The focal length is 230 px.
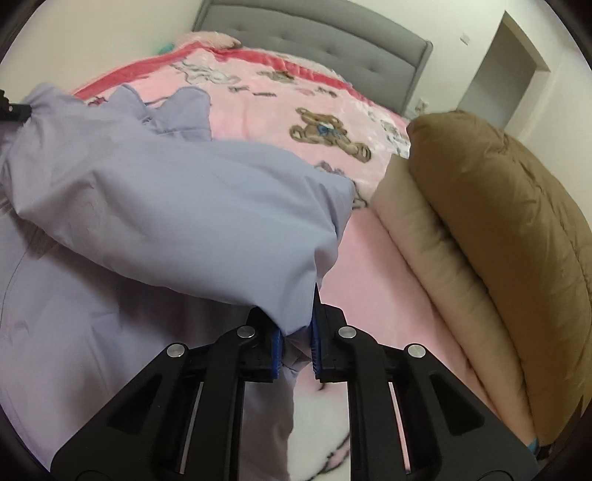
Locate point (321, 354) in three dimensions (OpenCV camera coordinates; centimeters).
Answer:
(1.0, 4.2, 7.3)

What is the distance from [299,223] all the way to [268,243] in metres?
0.023

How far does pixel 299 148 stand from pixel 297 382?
1.124 feet

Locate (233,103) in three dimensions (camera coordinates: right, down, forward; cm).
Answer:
(-13.5, -29.3, 43.5)

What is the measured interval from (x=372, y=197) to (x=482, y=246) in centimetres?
17.6

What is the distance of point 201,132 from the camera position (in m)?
0.255

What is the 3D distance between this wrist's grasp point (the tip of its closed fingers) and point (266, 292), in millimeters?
46

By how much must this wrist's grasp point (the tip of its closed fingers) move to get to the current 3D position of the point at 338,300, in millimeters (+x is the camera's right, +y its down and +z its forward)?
(40, 25, 76)

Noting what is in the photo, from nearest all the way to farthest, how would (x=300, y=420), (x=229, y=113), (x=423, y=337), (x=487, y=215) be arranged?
1. (x=300, y=420)
2. (x=487, y=215)
3. (x=423, y=337)
4. (x=229, y=113)

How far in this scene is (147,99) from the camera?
1.162 ft

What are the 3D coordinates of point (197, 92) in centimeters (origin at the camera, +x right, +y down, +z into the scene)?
(-14.1, -21.0, 26.6)

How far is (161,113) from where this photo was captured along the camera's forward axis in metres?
0.243

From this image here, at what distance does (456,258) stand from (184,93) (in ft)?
1.357

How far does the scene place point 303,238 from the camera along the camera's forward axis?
10.8cm

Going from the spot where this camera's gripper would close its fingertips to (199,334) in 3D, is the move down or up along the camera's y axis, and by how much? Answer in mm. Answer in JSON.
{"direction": "down", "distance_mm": 32}

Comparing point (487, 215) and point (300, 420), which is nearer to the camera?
point (300, 420)

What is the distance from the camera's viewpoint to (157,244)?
0.080 metres

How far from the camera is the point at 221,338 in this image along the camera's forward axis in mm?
75

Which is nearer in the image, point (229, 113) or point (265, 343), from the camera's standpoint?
point (265, 343)

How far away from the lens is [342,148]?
43.0 cm

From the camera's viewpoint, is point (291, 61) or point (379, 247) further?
point (291, 61)

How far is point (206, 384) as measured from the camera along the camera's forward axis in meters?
0.053

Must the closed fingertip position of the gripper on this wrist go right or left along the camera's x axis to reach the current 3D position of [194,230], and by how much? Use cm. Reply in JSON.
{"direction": "left", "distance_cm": 4.0}

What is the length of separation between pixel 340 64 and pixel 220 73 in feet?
2.858

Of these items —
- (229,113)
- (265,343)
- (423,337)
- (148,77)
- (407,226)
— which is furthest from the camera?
(148,77)

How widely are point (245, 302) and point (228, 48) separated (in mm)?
1404

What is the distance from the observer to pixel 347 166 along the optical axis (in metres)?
0.386
